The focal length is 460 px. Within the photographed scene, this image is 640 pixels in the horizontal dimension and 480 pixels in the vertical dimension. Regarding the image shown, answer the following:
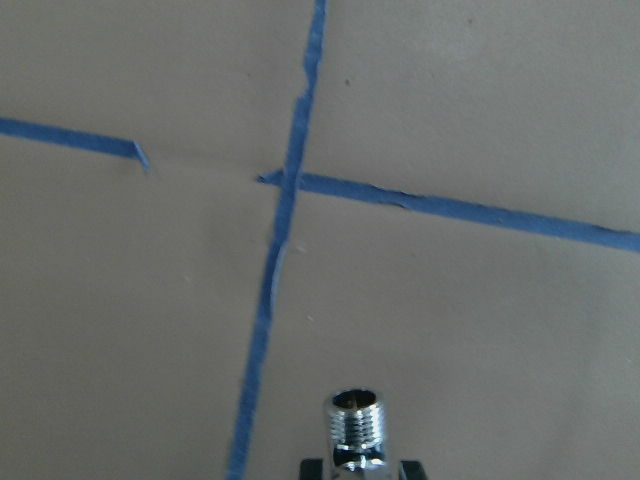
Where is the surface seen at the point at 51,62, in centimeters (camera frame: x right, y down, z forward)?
(-15.8, -10.3, 27.0)

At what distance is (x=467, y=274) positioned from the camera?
9.67 inches

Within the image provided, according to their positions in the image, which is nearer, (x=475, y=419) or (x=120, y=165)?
(x=475, y=419)

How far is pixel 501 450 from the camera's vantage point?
24.1 centimetres

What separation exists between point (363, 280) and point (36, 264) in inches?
7.38

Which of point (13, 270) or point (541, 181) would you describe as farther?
point (13, 270)

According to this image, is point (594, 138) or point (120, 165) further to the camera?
point (120, 165)

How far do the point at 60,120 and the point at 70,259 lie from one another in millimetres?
81

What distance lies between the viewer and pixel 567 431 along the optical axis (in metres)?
0.239

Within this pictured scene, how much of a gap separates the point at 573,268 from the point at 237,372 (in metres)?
0.187

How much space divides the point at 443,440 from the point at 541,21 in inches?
9.04

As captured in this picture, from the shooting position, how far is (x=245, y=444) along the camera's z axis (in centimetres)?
25.2

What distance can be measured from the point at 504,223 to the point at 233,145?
15.3 cm

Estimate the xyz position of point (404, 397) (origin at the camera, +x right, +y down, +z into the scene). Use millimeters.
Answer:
(44, 84, 246)

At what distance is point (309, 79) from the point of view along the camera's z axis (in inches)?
10.13

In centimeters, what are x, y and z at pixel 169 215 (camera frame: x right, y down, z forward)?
(-8.5, -1.3, 26.1)

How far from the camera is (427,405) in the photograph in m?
0.245

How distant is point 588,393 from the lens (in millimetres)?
239

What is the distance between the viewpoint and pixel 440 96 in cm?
25.1

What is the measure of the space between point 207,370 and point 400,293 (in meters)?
0.114

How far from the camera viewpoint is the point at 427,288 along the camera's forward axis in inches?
9.72
